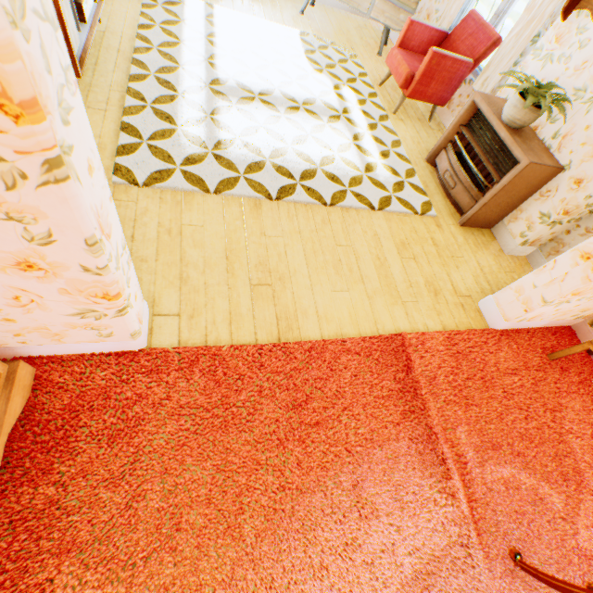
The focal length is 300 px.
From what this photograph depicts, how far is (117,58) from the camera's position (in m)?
3.23

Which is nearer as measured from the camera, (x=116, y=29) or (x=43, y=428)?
(x=43, y=428)

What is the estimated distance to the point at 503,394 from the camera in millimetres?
2492

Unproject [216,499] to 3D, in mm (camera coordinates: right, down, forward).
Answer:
(-438, 1113, 1622)

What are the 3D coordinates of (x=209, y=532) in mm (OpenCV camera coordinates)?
(-448, 1219, 1533)

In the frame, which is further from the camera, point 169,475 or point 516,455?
point 516,455

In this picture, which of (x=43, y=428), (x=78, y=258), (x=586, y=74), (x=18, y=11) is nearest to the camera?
(x=18, y=11)

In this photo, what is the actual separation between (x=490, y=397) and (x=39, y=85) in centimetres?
311

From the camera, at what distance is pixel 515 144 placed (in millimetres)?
2926

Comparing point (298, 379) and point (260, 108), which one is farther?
point (260, 108)

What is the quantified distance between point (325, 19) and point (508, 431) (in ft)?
23.4

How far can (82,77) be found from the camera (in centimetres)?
294

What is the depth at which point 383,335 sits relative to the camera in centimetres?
244

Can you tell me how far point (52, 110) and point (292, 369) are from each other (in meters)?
1.77

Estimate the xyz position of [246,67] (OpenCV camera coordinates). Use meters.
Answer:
(-0.66, -2.99, 3.87)

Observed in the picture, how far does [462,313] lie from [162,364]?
8.70 ft

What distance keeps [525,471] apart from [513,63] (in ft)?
15.3

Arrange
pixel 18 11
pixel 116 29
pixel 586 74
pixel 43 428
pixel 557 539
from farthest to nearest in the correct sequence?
1. pixel 116 29
2. pixel 586 74
3. pixel 557 539
4. pixel 43 428
5. pixel 18 11

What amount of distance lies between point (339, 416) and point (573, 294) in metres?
2.05

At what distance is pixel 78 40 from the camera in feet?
9.12

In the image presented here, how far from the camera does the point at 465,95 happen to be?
444cm

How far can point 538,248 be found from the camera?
3.51 meters

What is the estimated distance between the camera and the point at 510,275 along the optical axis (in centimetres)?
337
